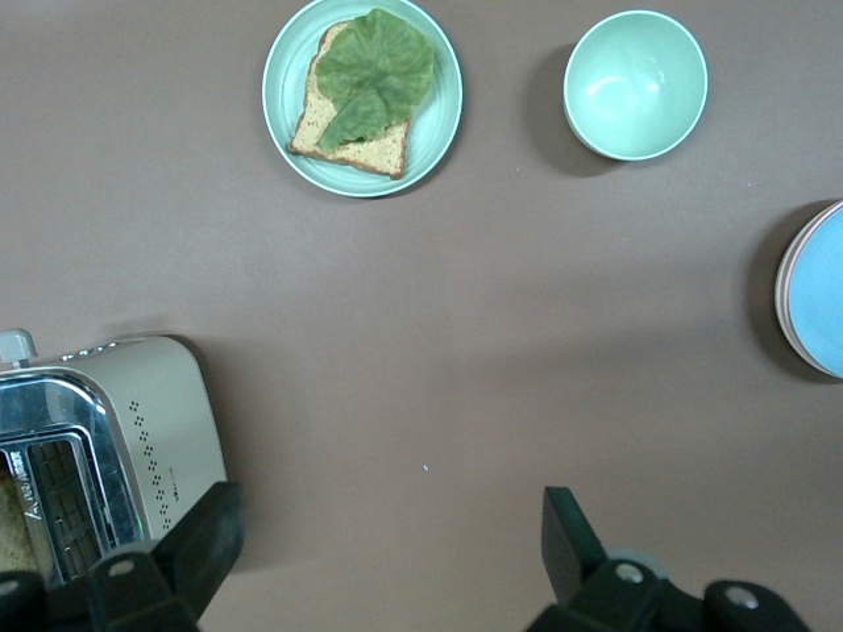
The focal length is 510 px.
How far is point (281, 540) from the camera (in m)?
0.58
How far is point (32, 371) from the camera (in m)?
0.39
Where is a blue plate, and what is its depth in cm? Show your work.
Position in the image: (435, 125)
Opposite edges: (262, 98), (461, 98)
Apparent size = 461 - 262 = 199 px
Physical size ≈ 19.9 cm
Distance = focal length * physical size / apparent size = 510 * 19.9 / 199 = 51.0 cm
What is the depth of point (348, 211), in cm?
53.8
